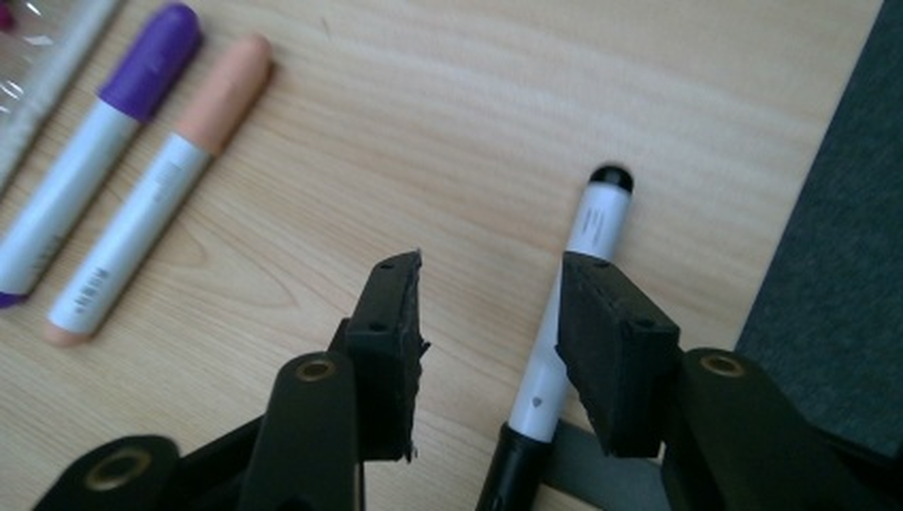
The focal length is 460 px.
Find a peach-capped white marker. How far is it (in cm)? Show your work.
Location: (233, 84)
Edges: (58, 344), (264, 39)
Size in the image = sqrt((264 - 58)^2 + (344 - 39)^2) = 368 px
Real size: about 13.5 cm
Depth = focal length * real size / size in the image = 460 * 13.5 / 368 = 16.9 cm
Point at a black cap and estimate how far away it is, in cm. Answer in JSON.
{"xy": [610, 175], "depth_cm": 15.2}
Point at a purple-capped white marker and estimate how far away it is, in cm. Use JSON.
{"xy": [137, 88], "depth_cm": 17.2}
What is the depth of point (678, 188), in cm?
15.8
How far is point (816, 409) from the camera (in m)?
0.70
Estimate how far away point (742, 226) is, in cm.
15.4
